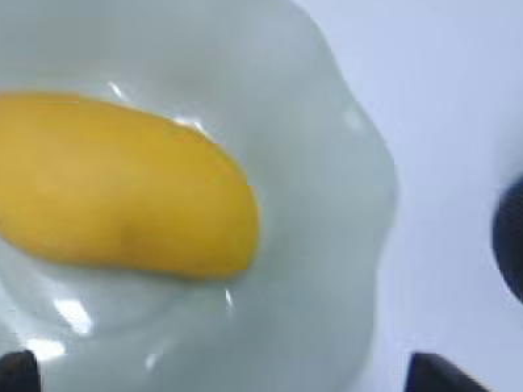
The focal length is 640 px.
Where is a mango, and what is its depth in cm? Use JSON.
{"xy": [105, 201], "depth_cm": 21.5}
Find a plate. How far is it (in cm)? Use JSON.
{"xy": [338, 196], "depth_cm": 23.9}
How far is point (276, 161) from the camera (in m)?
0.257
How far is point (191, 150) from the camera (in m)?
0.228
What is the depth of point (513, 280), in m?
0.273
